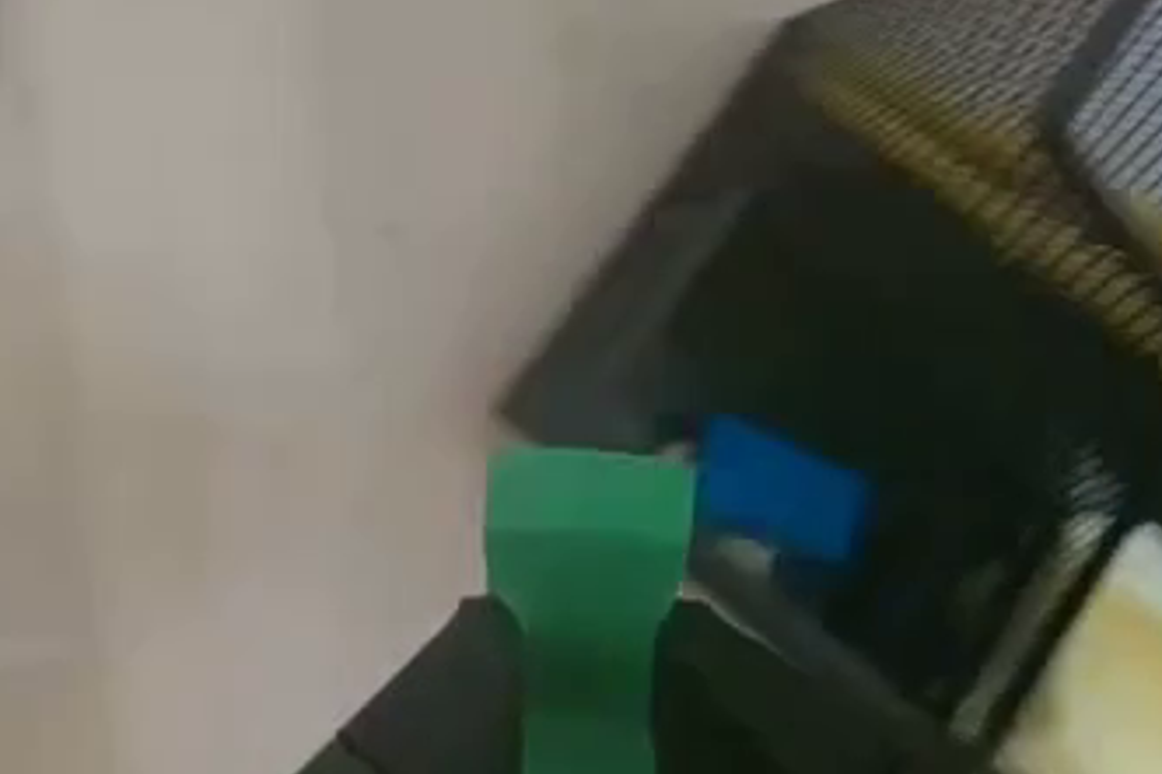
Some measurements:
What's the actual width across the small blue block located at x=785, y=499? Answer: That'd be about 20 millimeters.
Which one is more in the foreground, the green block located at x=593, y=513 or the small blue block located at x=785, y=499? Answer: Looks like the green block.
